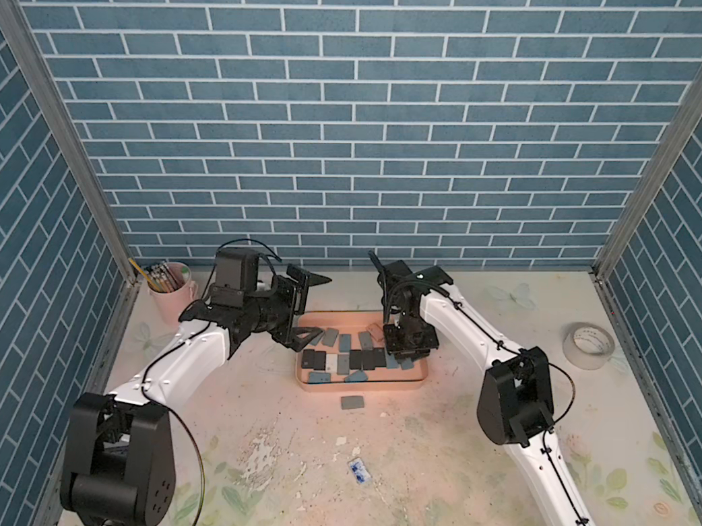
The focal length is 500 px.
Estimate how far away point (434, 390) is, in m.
1.016
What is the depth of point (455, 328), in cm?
75.0
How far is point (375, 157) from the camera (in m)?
1.033
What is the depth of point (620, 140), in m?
1.010
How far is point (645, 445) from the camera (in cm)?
94.3
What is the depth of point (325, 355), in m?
1.062
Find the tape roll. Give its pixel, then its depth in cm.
(588, 347), 109.6 cm
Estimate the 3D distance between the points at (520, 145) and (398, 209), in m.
0.285
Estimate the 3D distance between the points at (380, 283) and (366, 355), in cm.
19.6
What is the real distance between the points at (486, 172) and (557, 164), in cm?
14.9
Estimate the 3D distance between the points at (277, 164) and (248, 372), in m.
0.443
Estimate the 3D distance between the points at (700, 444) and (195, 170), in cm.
114.7
